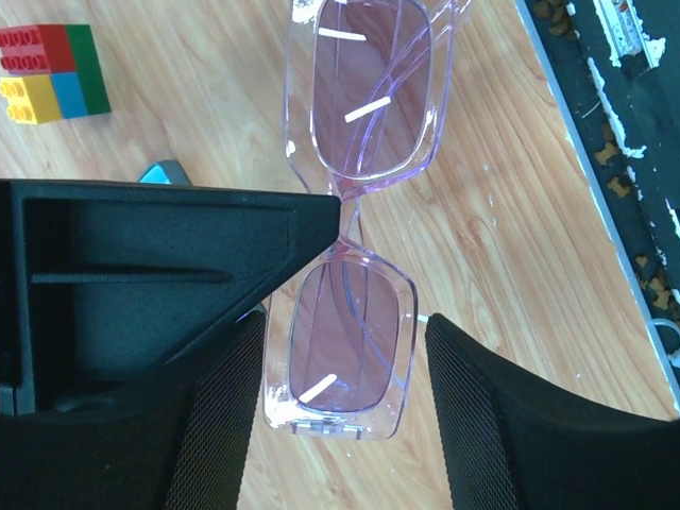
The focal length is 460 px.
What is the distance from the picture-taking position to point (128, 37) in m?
0.32

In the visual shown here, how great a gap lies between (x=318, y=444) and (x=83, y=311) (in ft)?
1.00

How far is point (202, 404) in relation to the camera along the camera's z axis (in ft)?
0.28

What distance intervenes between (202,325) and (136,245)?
2.8 centimetres

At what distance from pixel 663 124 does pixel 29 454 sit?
0.710 feet

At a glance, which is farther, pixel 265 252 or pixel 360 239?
pixel 360 239

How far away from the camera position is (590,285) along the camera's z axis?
0.21m

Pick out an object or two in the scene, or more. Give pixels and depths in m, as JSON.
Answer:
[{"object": "sunglasses", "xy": [346, 330], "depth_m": 0.138}]

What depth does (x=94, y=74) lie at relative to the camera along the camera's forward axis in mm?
353

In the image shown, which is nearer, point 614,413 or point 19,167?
point 614,413

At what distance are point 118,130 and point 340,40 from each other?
0.31 m

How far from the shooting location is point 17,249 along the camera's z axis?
11.1 cm

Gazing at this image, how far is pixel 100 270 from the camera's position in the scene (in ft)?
0.40

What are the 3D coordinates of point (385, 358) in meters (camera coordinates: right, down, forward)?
(0.014, 0.032, 0.140)

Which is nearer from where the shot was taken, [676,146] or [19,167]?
[676,146]

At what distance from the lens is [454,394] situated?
0.355ft

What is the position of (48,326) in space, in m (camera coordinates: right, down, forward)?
(-0.075, 0.019, 0.118)

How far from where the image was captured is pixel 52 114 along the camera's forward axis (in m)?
0.33
